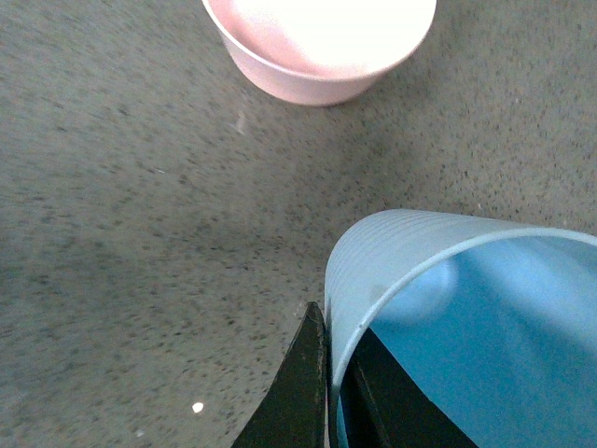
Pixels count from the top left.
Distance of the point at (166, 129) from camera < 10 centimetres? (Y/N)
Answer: N
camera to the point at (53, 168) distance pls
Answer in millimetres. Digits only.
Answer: 182
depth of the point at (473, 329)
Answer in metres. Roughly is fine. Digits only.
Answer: 0.14
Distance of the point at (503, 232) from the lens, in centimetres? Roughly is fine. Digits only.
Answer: 7
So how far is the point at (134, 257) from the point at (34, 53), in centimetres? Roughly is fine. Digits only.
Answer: 12
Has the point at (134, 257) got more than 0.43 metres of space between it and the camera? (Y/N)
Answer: N
